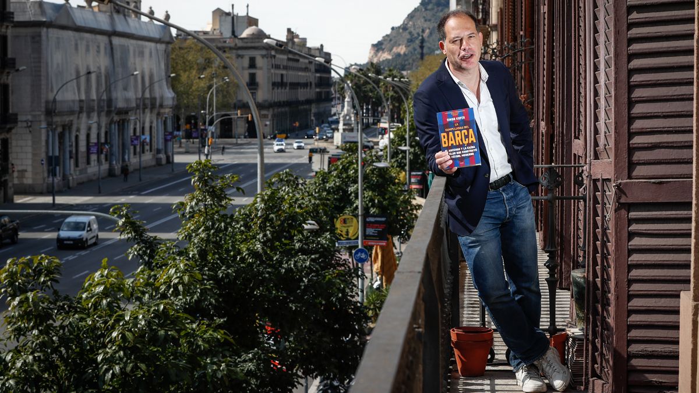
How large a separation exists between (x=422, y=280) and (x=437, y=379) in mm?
1287

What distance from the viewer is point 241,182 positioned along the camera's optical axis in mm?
75938

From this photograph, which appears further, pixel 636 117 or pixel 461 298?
pixel 461 298

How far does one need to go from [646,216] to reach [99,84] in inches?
2911

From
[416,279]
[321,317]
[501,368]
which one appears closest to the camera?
[416,279]

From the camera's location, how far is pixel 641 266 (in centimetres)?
783

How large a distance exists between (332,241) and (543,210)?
153 inches

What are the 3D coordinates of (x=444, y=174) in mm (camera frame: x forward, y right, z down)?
(5992, 513, -116)

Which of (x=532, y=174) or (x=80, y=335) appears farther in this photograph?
(x=80, y=335)

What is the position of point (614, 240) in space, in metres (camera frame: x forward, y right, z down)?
(7.84, 1.87, 0.31)

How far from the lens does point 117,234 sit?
2121 inches

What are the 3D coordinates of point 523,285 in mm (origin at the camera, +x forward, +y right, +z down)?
(6555, 1028, 525)

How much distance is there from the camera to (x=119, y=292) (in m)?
15.1

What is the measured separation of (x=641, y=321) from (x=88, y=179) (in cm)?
7269

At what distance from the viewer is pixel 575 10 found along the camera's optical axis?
39.1 feet

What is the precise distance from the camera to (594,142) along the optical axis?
861 cm

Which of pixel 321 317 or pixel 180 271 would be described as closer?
pixel 180 271

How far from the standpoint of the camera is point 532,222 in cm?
631

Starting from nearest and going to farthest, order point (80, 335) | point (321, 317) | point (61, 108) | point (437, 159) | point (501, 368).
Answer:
1. point (437, 159)
2. point (501, 368)
3. point (80, 335)
4. point (321, 317)
5. point (61, 108)

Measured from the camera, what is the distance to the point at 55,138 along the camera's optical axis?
6881 centimetres

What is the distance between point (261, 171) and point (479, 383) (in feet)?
49.0

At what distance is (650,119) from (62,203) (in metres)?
58.0

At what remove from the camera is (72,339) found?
14.0m
